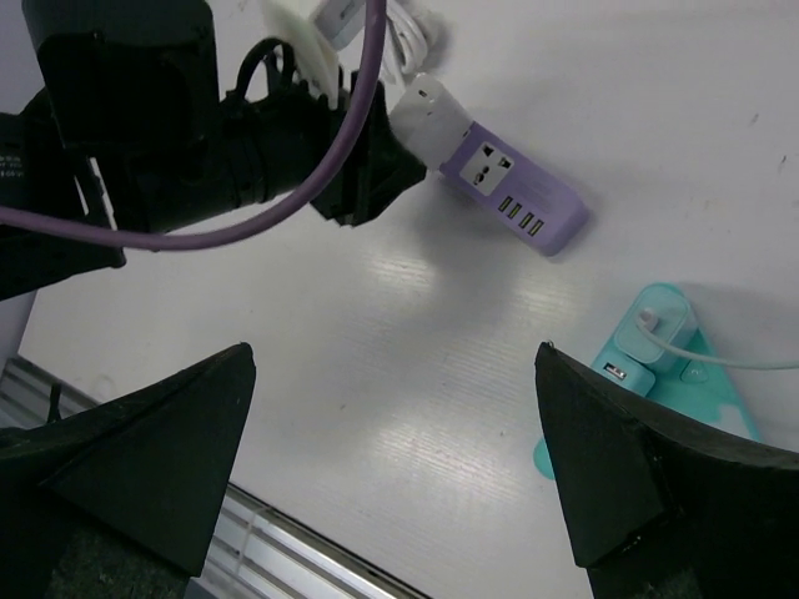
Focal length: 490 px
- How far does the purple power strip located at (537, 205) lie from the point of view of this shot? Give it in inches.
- About 14.3 inches.
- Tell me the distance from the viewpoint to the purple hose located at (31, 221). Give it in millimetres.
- That's 206 millimetres.
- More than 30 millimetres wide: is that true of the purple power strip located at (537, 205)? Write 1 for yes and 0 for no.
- 1
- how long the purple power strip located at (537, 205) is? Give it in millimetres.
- About 117 millimetres.
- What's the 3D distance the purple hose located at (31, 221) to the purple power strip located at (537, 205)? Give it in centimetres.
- They're about 30.2 centimetres apart.
